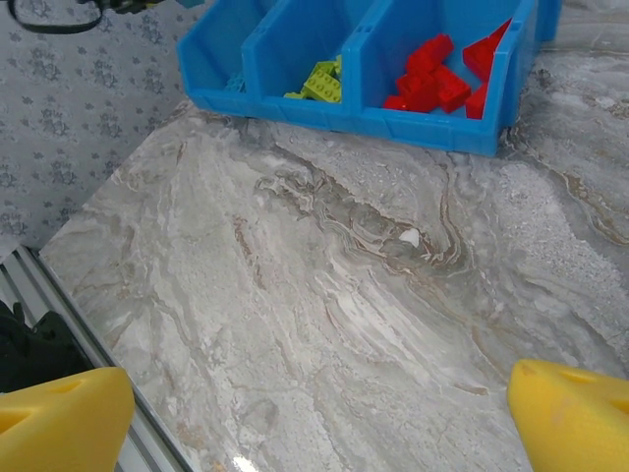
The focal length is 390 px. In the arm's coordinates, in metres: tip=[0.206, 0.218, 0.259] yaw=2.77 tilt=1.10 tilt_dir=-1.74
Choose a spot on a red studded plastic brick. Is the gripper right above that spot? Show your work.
Red studded plastic brick: at (418, 88)
Going straight down, the gripper lands at: (442, 462)
Offset right in the image: about 0.050 m (measured parallel to the ground, though from here the point appears left of the landing spot)
Offset up in the image: about 0.357 m
Image right, in the arm's axes = (cos(yaw), sin(yaw)) = (cos(2.77), sin(2.77)) = (-0.932, 0.363)
Image up, in the arm's axes = (-sin(yaw), cos(yaw)) = (-0.363, -0.932)
Move = offset right * image right + offset up * image up = 0.050 * (-0.932, 0.363) + 0.357 * (-0.363, -0.932) = (-0.176, -0.315) m
New position = tip + move = (0.206, 0.218) + (-0.176, -0.315) = (0.030, -0.097) m
Length of the move = sqrt((-0.176)^2 + (-0.315)^2) = 0.361 m
Lined up (within 0.02 m)? 0.361 >= 0.02, so no
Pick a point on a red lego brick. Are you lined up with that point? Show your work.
Red lego brick: at (455, 90)
Going straight down, the gripper lands at: (442, 462)
Offset right in the image: about 0.088 m
Offset up in the image: about 0.354 m
Image right, in the arm's axes = (cos(yaw), sin(yaw)) = (cos(2.77), sin(2.77)) = (-0.932, 0.363)
Image up, in the arm's axes = (-sin(yaw), cos(yaw)) = (-0.363, -0.932)
Move = offset right * image right + offset up * image up = 0.088 * (-0.932, 0.363) + 0.354 * (-0.363, -0.932) = (-0.211, -0.298) m
New position = tip + move = (0.206, 0.218) + (-0.211, -0.298) = (-0.005, -0.080) m
Length of the move = sqrt((-0.211)^2 + (-0.298)^2) = 0.365 m
Lined up (within 0.02 m)? 0.365 >= 0.02, so no
